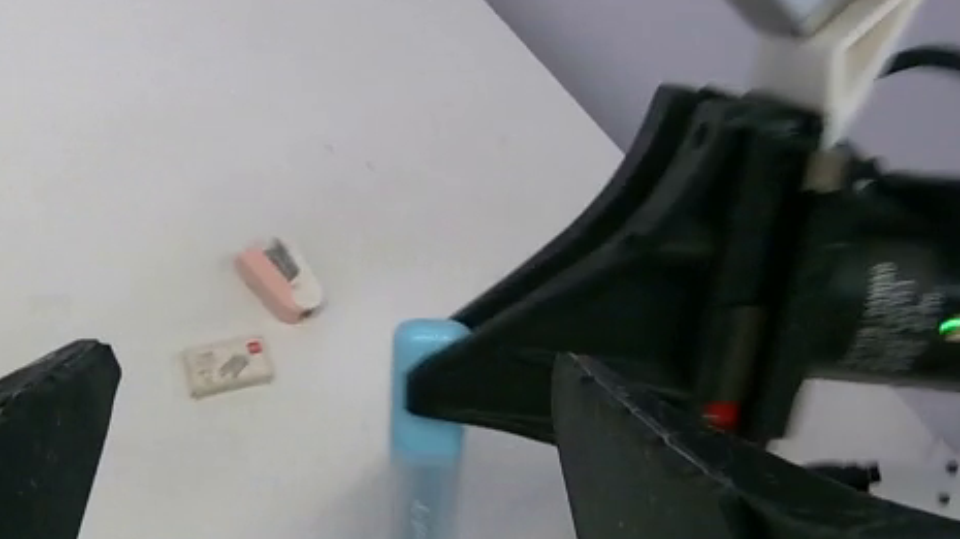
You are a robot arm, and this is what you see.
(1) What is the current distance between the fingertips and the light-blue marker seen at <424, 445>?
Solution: 112 millimetres.
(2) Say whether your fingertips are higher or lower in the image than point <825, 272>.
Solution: Lower.
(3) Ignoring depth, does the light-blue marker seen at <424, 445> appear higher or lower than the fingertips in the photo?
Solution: Lower.
